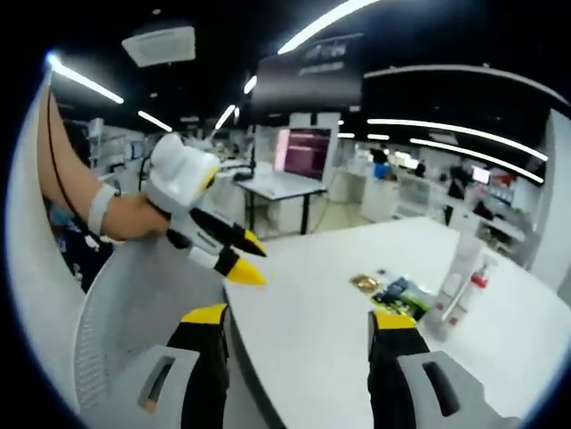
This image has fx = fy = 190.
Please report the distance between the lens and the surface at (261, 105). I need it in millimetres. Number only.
763
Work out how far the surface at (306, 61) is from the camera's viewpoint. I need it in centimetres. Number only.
55.7
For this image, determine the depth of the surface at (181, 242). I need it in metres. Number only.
0.187
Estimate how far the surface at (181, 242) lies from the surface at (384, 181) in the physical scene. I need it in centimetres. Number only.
277.8
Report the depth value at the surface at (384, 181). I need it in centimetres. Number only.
250.2
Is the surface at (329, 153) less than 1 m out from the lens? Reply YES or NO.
YES
